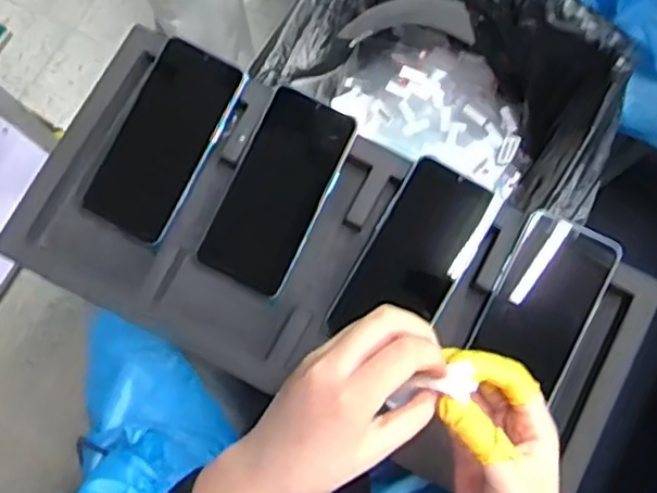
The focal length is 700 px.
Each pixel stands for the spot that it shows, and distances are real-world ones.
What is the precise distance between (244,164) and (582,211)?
313 mm

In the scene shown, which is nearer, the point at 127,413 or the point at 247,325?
the point at 247,325

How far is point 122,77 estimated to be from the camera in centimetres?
59.4

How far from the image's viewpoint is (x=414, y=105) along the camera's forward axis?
0.84m

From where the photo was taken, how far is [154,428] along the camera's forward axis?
0.62 meters

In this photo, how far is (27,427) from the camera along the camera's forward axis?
1183 millimetres

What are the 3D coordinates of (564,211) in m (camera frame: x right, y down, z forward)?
(0.217, -0.033, 0.634)

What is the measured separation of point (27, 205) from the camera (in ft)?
1.87

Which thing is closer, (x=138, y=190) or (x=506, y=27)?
(x=138, y=190)

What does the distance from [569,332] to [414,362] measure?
242mm

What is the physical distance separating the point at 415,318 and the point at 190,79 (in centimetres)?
31.4

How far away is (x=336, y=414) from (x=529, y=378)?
0.402ft

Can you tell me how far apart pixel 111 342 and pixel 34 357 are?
611 millimetres

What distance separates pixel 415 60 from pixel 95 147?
0.41 metres

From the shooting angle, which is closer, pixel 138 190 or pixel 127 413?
pixel 138 190

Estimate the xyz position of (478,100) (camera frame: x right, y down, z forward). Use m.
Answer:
(0.182, -0.177, 0.835)

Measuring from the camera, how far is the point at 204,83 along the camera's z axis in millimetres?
578

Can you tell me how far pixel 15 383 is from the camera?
1201 mm

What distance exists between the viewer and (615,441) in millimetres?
1247

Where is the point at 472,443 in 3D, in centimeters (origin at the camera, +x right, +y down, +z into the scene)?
(7.8, 10.6, 37.5)

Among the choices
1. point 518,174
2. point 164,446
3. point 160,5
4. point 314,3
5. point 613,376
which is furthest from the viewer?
point 160,5

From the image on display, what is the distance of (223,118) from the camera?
22.63 inches

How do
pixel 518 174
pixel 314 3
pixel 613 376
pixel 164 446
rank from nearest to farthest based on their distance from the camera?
pixel 613 376, pixel 164 446, pixel 314 3, pixel 518 174
